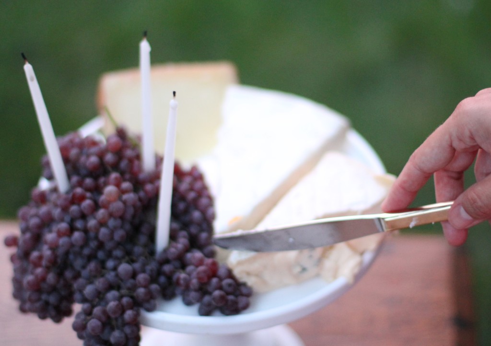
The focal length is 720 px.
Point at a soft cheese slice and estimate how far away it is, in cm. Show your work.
Position in the image: (314, 203)
Edges: (255, 289), (370, 169)
Span in the image = sqrt((370 - 255)**2 + (289 - 169)**2) = 166 px
True span ~ 12.3 cm
Distance from the camera = focal length * true span / span in the image = 720 * 12.3 / 166 = 53.3 cm
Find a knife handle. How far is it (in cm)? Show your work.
Position in the image: (416, 216)
Edges: (383, 224), (451, 206)
Span in the image = sqrt((451 - 383)**2 + (224 - 206)**2) = 70 px
True span ~ 4.8 cm
Distance from the camera = focal length * true span / span in the image = 720 * 4.8 / 70 = 49.4 cm
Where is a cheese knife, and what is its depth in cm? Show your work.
Position in the image: (329, 229)
Edges: (217, 245), (447, 213)
Span in the image = sqrt((447 - 217)**2 + (245 - 213)**2) = 232 px
True span ~ 15.8 cm
Distance from the camera = focal length * true span / span in the image = 720 * 15.8 / 232 = 49.0 cm
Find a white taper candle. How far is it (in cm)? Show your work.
Position in the image: (167, 179)
Edges: (160, 250), (175, 91)
Span in the image = sqrt((175 - 160)**2 + (250 - 91)**2) = 160 px
True span ~ 10.9 cm
Distance from the camera = focal length * true span / span in the image = 720 * 10.9 / 160 = 49.0 cm
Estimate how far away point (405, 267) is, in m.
0.709
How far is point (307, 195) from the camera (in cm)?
54.6
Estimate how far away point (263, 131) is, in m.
0.636
